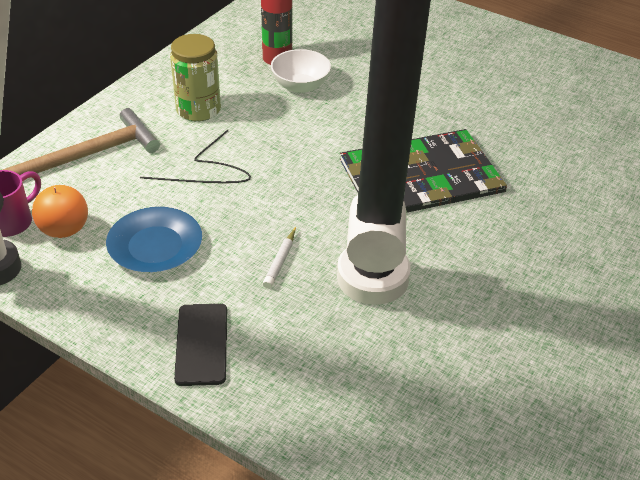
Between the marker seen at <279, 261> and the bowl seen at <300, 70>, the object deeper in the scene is the bowl.
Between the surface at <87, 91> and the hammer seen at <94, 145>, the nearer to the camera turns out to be the hammer seen at <94, 145>.
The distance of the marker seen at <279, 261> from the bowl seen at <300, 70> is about 53 centimetres.
